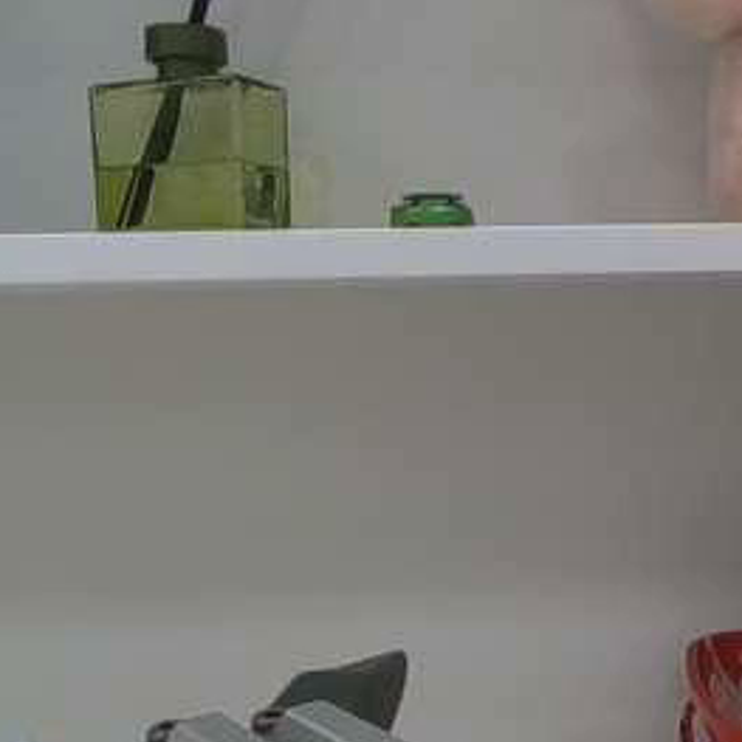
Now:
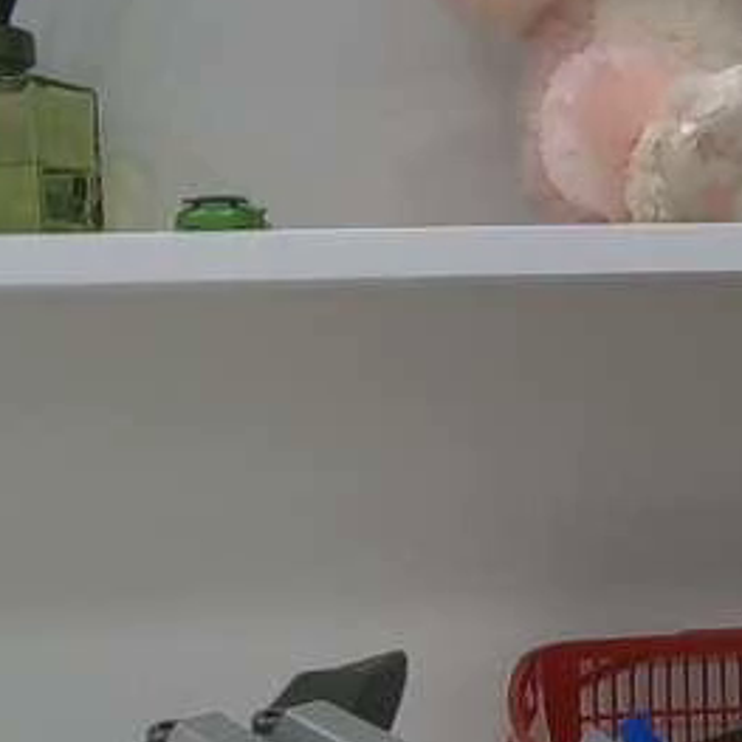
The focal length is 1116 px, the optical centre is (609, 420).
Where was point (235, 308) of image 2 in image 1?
[408, 304]
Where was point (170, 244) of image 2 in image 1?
[441, 238]
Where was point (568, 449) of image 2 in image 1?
[728, 444]
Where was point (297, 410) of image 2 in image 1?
[466, 404]
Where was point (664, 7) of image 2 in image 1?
out of view
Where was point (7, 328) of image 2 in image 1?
[184, 323]
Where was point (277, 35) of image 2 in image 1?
[452, 36]
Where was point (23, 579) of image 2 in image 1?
[196, 571]
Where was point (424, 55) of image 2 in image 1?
[594, 56]
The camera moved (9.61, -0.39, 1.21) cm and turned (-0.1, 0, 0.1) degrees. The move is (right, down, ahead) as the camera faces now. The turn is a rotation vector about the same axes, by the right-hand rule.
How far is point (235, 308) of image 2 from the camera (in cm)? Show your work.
Match in image 1: (408, 304)
Lens distortion: small
Without the rotation = (408, 304) rotated by (0.1, 0, -0.1) degrees = (408, 302)
Parallax in x = 408 − 235 = 173 px
Pixels from centre = 408 − 609 = -201 px
Depth = (focal length × move right − pixels from centre × move ahead) / parallax = (1116 × 9.61 − (-201) × 1.21) / 173 = (10724.76 − (-243.21)) / 173 = 10967.97 / 173 = 63.4 cm
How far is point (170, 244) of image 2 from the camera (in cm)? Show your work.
Match in image 1: (441, 238)
Lens distortion: small
Without the rotation = (441, 238) rotated by (0.1, 0, -0.1) degrees = (441, 236)
Parallax in x = 441 − 170 = 271 px
Pixels from centre = 441 − 609 = -168 px
Depth = (focal length × move right − pixels from centre × move ahead) / parallax = (1116 × 9.61 − (-168) × 1.21) / 271 = (10724.76 − (-203.28)) / 271 = 10928.04 / 271 = 40.3 cm
